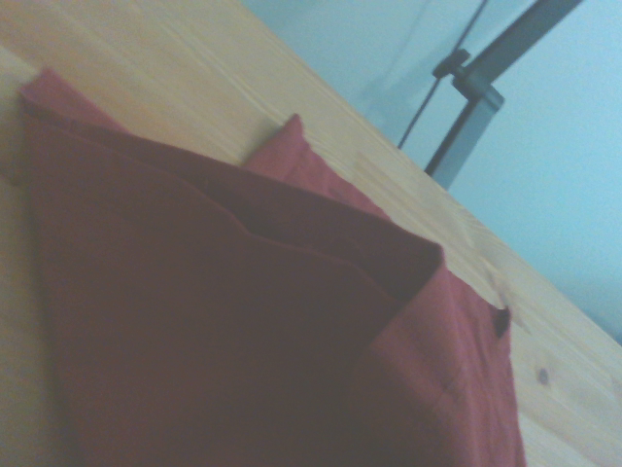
How far does the camera sit from the cloth at pixel <223, 332>, in cm? Round it. 24 cm
How far does the camera sit from the point at <164, 319>, in cm? Round it. 23 cm
How far does the camera sit from the point at <273, 96>, in cm? Round it. 37 cm
